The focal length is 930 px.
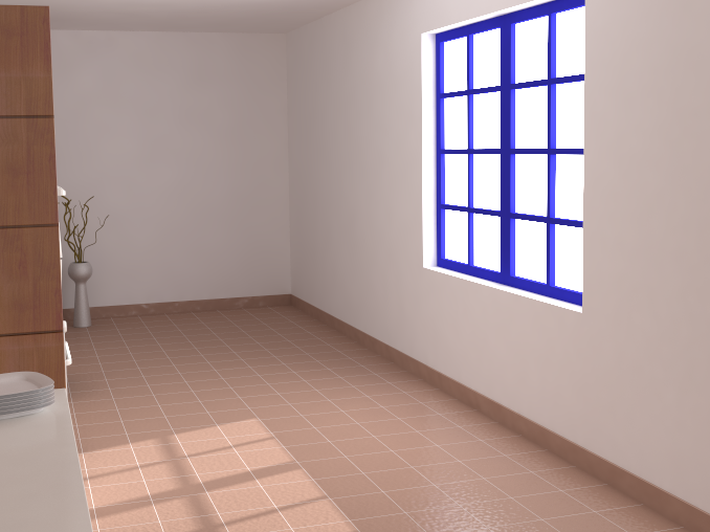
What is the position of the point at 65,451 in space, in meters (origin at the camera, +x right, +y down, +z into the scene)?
(-0.65, 0.42, 2.07)

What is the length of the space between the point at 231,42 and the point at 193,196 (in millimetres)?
1424

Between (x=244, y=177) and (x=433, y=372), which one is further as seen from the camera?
(x=244, y=177)

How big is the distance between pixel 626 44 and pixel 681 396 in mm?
1408

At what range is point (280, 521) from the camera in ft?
12.1

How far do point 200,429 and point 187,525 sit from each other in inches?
48.8

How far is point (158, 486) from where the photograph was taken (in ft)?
13.3

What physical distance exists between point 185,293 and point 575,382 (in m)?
4.78

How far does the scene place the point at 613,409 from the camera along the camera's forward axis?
405 cm

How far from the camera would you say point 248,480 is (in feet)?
13.6

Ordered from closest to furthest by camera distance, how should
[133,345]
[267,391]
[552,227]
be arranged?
[552,227]
[267,391]
[133,345]

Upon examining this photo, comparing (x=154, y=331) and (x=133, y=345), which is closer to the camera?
(x=133, y=345)

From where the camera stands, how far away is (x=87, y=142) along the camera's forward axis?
7.89 metres

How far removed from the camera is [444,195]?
226 inches

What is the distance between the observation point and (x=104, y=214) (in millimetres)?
8012

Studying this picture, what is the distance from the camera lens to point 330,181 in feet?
24.4

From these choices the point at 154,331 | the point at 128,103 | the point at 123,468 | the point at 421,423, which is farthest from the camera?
the point at 128,103

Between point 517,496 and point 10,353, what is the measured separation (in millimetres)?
2130

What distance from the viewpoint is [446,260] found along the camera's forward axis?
5.72 meters

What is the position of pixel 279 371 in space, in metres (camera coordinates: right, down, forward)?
(-0.50, 0.69, 6.13)

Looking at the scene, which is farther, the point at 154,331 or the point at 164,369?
the point at 154,331

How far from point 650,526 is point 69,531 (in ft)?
8.70

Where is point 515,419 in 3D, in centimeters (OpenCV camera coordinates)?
(82, 78, 482)
